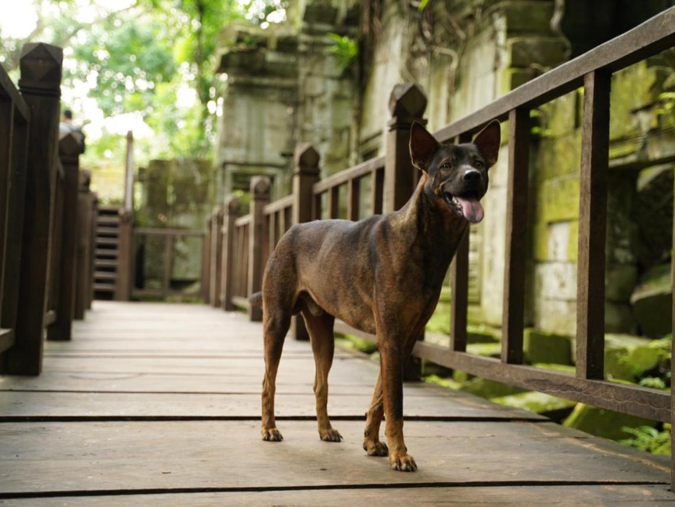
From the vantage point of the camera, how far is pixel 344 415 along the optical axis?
231 cm

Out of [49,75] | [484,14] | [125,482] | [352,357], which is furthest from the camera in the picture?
[484,14]

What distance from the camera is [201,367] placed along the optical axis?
3.43m

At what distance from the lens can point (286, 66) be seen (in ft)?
37.2

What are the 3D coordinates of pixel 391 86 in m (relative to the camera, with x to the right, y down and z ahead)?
(0.69, -2.13, 9.48)

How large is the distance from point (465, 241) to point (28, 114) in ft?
5.52

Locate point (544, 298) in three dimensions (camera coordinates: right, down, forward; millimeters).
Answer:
(1672, 364, 5948)

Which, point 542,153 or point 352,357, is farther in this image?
point 542,153

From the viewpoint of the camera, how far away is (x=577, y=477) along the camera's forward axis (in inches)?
64.9

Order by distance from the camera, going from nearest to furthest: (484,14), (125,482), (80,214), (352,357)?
(125,482)
(352,357)
(80,214)
(484,14)

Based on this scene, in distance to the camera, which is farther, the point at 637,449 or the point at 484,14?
the point at 484,14

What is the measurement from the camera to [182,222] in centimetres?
1198

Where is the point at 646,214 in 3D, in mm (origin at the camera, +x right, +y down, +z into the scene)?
(2295, -290, 5460)

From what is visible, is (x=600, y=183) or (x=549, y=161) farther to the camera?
(x=549, y=161)

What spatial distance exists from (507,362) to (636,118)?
3321 mm

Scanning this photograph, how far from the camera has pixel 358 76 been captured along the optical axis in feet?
36.7

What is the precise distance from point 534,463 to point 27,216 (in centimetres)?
205

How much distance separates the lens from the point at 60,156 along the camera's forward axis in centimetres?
423

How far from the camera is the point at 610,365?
4786mm

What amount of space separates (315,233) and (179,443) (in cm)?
66

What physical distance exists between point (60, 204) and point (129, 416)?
2.25m

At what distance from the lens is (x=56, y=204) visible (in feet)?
13.0

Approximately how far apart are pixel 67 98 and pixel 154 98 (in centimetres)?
381
